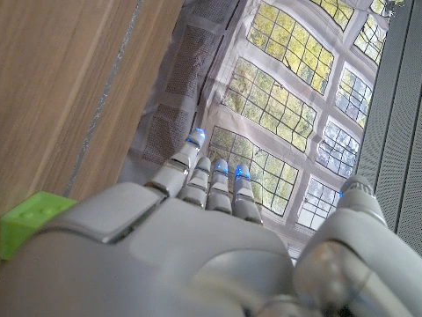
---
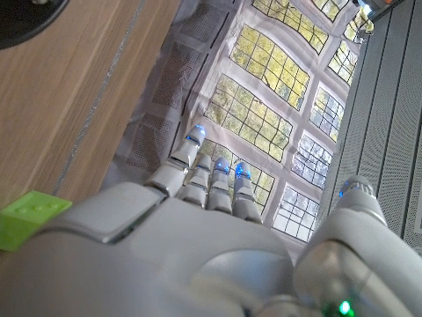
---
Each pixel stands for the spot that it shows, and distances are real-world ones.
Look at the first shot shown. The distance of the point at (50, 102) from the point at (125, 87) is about 8.1 in.
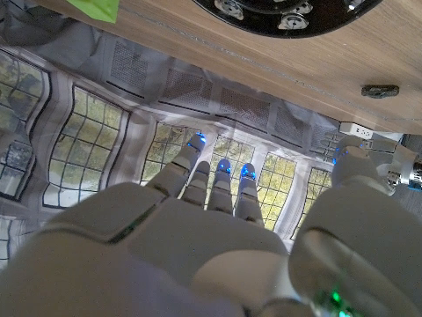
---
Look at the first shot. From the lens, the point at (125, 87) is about 17.5 in away.
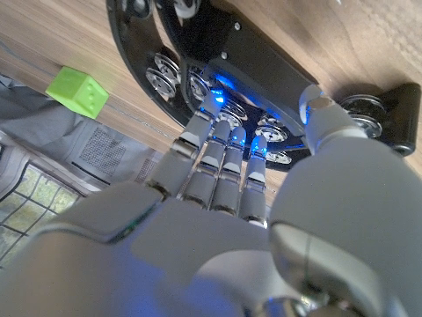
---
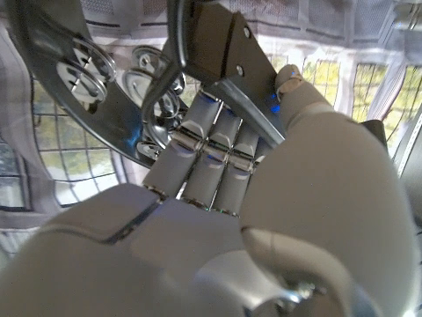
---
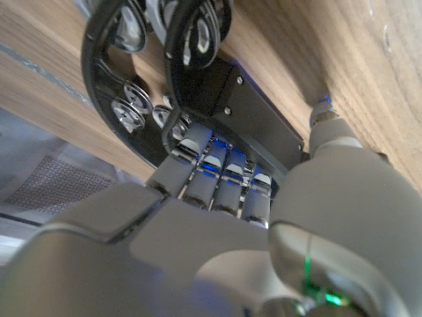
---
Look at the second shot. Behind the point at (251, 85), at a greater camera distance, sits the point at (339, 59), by 6.3 in.
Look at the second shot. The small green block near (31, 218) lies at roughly 11.7 in from the camera.
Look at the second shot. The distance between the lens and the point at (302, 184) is 31.1 in.
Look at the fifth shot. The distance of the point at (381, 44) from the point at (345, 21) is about 7.8 in.
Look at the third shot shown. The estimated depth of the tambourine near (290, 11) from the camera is 9.4 in.
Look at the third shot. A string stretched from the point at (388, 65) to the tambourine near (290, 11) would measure 9.4 in.
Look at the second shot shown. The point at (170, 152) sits 26.4 in from the camera.
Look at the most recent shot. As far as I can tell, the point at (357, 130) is 5.1 in from the camera.
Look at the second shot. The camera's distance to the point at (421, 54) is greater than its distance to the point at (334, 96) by 16.9 in.
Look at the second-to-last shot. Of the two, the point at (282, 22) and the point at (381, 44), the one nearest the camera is the point at (282, 22).
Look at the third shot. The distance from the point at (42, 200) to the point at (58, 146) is 6.9 in.
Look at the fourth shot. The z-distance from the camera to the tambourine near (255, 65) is 5.3 in.
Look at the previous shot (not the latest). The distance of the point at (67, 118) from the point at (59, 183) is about 6.2 in.
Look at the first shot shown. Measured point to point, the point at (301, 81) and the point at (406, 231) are 46.8 in apart.
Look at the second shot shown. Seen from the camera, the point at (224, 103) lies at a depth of 26.8 in.
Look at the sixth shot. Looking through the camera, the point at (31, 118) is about 16.7 in away.
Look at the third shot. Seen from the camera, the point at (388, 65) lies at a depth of 12.4 in.
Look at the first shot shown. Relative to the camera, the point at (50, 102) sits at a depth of 10.0 in.
